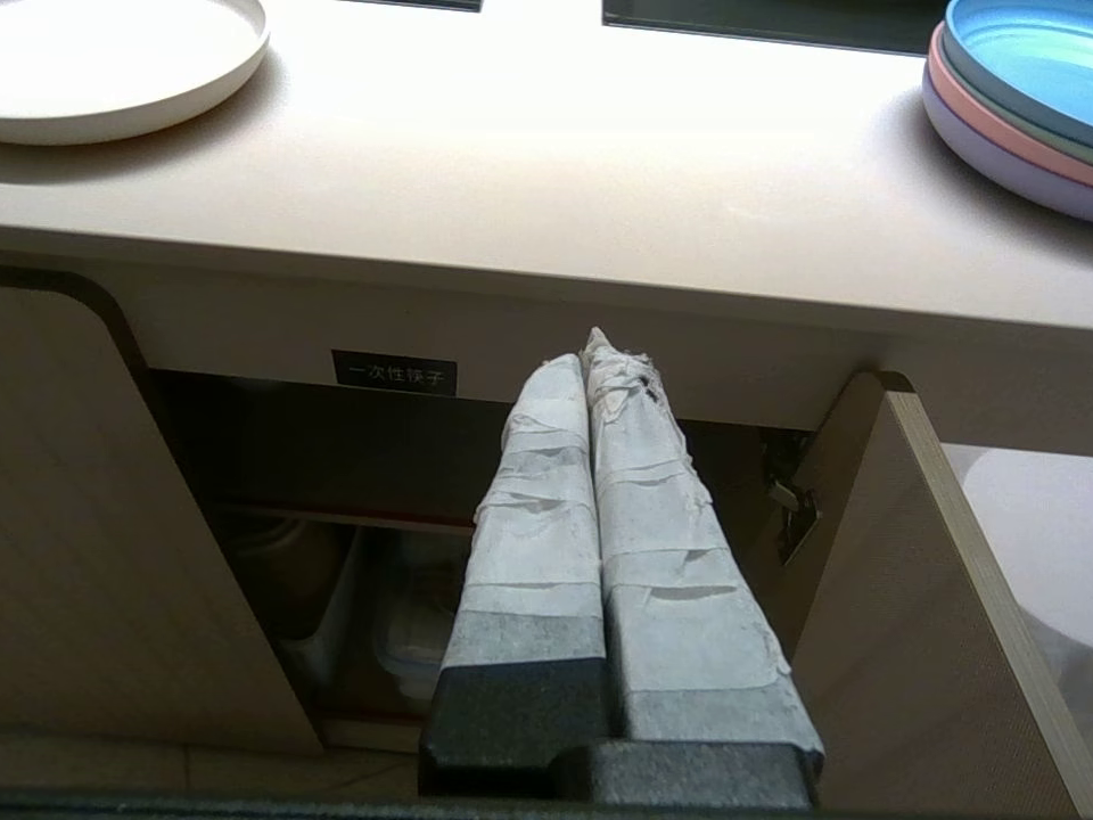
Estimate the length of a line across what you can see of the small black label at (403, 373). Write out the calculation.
True span ~ 7.0 cm
Opposite edges: (333, 367), (457, 379)
Span in pixels = sqrt((457 - 333)**2 + (379 - 367)**2) = 125 px
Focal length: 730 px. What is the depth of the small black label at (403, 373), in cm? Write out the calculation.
Depth = focal length * true span / span in pixels = 730 * 7.0 / 125 = 40.9 cm
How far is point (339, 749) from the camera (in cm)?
106.1
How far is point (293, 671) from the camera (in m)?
0.809
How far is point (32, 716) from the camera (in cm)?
93.6
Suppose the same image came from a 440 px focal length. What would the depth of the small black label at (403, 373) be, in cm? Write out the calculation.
Depth = focal length * true span / span in pixels = 440 * 7.0 / 125 = 24.6 cm
